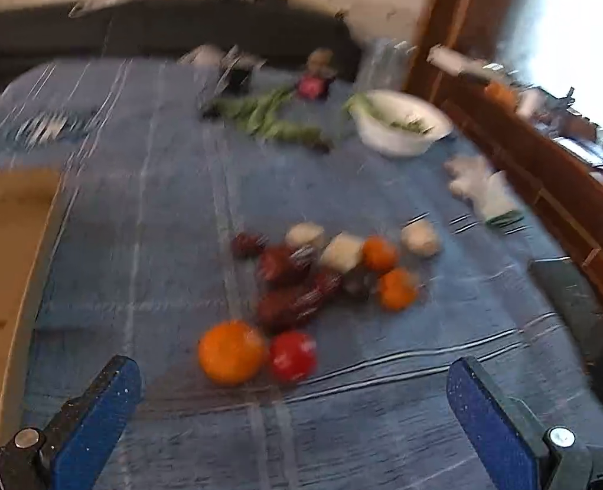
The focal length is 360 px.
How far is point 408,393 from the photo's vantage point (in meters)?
0.22

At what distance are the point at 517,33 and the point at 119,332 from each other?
1.54 m

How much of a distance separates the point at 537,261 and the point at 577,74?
966mm

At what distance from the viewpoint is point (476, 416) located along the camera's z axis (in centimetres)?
8.2

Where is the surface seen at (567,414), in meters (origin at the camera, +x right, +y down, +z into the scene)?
(0.218, 0.136, 0.213)

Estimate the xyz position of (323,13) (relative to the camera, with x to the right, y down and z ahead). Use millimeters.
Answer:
(97, -952, 1279)

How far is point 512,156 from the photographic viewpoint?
790 mm

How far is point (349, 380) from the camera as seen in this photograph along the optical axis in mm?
216

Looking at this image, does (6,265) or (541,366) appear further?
(541,366)

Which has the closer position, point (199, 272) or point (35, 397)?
point (35, 397)

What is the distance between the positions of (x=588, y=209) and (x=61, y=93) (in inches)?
39.47

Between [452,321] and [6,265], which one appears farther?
[452,321]

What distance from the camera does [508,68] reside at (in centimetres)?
107.6

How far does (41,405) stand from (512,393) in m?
0.32

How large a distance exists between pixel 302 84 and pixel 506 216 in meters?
0.42

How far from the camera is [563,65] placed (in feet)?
2.88

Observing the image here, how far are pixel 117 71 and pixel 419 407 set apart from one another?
70.9 centimetres

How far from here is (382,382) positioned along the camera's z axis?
0.719 feet

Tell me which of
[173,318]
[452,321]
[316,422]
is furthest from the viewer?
[452,321]

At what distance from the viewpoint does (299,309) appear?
236mm

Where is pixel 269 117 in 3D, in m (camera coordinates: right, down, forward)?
(-0.046, -0.182, 0.497)

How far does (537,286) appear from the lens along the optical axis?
13.65 inches

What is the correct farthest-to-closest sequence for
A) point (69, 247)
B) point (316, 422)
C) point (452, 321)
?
1. point (452, 321)
2. point (69, 247)
3. point (316, 422)
